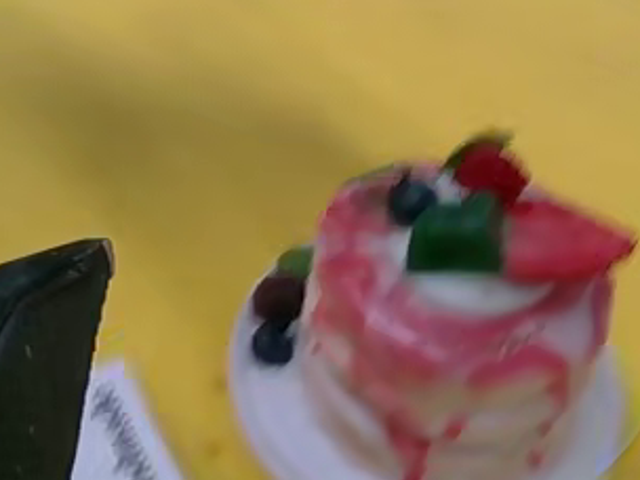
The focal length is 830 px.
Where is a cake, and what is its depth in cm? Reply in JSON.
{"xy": [441, 318], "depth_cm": 20.2}
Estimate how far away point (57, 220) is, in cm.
31.1
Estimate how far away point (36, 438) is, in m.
0.076
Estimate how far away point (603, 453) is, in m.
0.238
